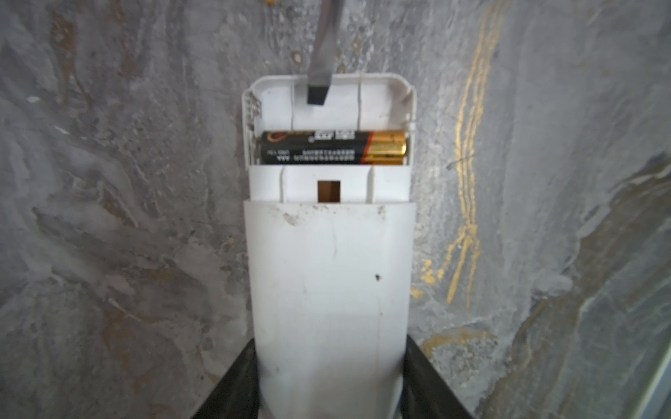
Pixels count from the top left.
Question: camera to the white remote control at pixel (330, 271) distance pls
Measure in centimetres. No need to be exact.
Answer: 7 centimetres

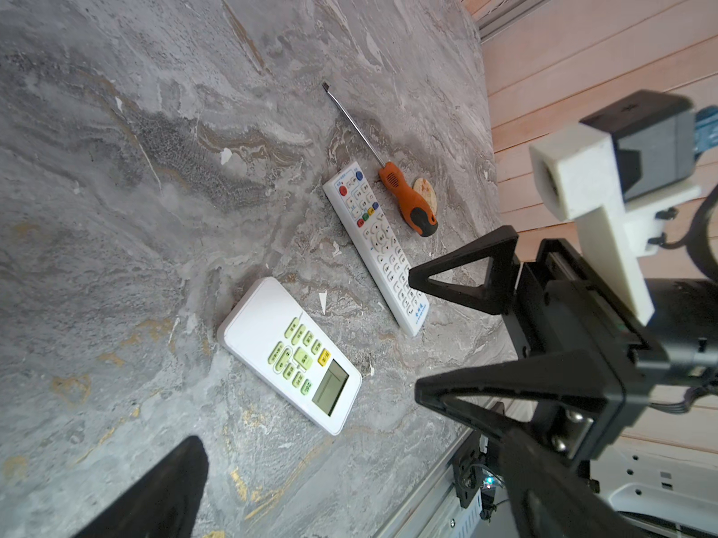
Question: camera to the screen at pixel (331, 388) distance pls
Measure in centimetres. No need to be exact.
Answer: 25 centimetres

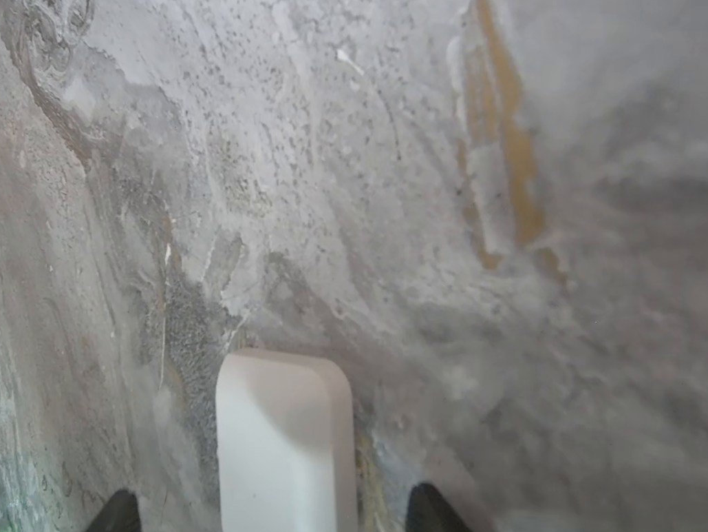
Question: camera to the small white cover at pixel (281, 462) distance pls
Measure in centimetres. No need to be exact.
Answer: 11 centimetres

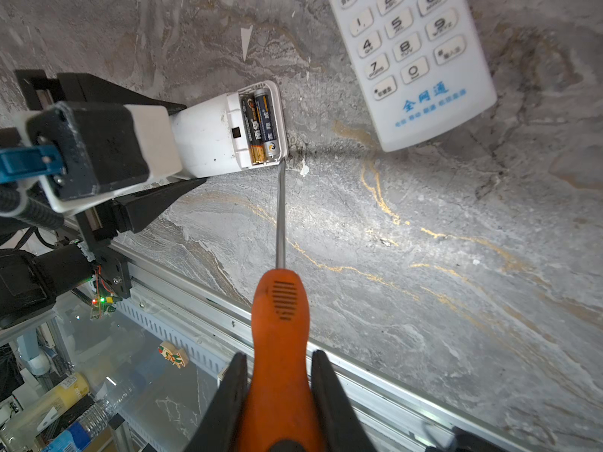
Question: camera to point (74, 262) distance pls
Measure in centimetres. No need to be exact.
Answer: 34 centimetres

